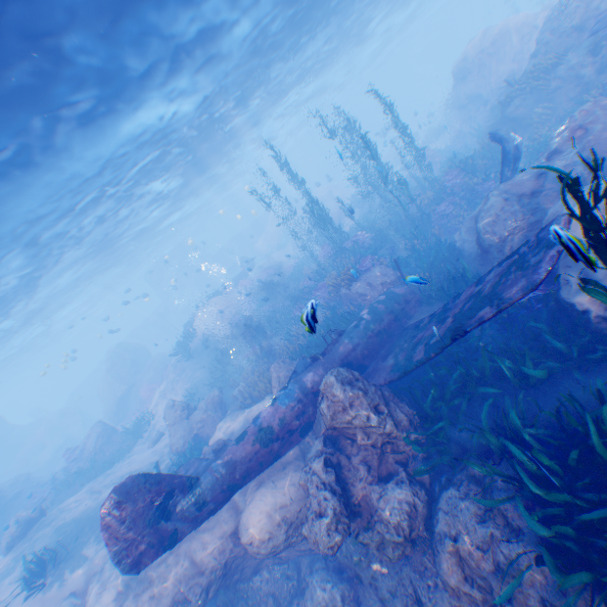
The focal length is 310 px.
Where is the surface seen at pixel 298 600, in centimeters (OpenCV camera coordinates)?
(-15, 778, 830)

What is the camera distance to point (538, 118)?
14618 mm

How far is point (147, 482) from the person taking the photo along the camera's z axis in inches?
276

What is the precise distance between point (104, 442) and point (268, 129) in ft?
111

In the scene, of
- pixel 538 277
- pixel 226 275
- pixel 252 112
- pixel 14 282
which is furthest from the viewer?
pixel 226 275

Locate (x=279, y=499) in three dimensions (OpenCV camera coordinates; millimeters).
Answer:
(-574, 4646, 7477)

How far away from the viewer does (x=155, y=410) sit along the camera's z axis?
20.8 m

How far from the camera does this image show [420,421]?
7.74m

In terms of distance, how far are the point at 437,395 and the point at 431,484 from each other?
1.82 meters

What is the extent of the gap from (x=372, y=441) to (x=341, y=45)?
3386 centimetres

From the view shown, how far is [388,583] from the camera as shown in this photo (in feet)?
22.6

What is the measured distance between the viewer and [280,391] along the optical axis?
29.2ft

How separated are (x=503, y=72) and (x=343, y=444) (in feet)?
87.1

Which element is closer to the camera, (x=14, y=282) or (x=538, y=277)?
(x=538, y=277)

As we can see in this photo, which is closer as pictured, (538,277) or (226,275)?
(538,277)

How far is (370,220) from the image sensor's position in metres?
22.2

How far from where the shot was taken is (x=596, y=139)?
8.66 metres

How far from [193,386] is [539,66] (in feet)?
81.4

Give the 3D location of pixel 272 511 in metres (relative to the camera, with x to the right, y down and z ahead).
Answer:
(-0.72, 4.82, 7.32)

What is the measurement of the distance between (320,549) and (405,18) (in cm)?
5299

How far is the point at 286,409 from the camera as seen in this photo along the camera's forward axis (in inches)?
335

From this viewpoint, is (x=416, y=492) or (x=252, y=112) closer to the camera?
(x=416, y=492)

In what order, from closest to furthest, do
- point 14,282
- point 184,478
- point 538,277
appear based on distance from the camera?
point 538,277, point 184,478, point 14,282
